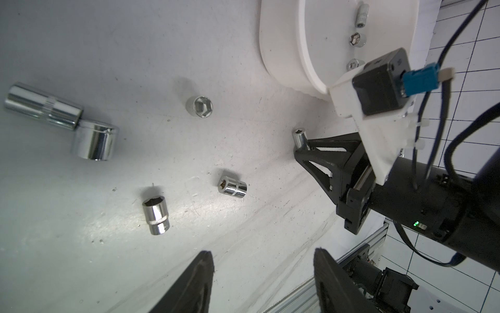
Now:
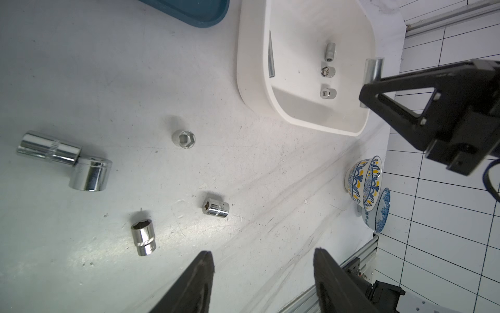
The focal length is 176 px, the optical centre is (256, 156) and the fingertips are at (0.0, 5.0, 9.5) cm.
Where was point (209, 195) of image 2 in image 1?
[225, 173]
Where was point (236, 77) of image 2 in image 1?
[259, 36]
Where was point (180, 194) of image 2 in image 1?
[195, 170]
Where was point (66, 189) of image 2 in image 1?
[68, 157]
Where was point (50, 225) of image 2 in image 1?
[52, 196]
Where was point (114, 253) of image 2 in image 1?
[125, 231]
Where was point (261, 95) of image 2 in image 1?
[290, 56]
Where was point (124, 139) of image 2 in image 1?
[132, 102]
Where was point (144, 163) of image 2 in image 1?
[155, 133]
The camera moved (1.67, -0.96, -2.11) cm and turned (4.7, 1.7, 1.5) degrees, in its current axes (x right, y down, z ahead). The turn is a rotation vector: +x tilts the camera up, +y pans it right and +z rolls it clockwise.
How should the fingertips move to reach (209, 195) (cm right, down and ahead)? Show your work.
In image 1: (225, 173)
Lens distortion: small
With the camera's turn undone = (225, 173) rotated by (-4.7, -1.7, -1.5) degrees = (220, 189)
Parallax in x = 220 - 209 = 11 px
Pixels from centre = 220 - 256 = -36 px
Depth = (focal length * move right - pixels from centre * move ahead) / parallax = (176 * 1.67 - (-36) * (-2.11)) / 11 = (293.92 - 75.96) / 11 = 217.96 / 11 = 19.8 cm
Right of the camera ~ -5.3 cm
Down from the camera ~ 4.1 cm
Offset = (right, down, depth) - fingertips = (-5.3, 4.1, 19.8) - (0.0, 5.0, 9.5) = (-5.3, -0.9, 10.3) cm
Would closing now pinch that exact spot? no
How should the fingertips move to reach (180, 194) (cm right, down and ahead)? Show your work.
In image 1: (195, 170)
Lens distortion: small
With the camera's turn undone = (195, 170) rotated by (-4.7, -1.7, -1.5) degrees = (189, 187)
Parallax in x = 189 - 180 = 9 px, too small to triangulate
Estimated depth ~ 18.0 cm
Right of the camera ~ -7.8 cm
Down from the camera ~ 3.7 cm
Offset = (right, down, depth) - fingertips = (-7.8, 3.7, 18.0) - (0.0, 5.0, 9.5) = (-7.8, -1.3, 8.5) cm
Would closing now pinch that exact spot? no
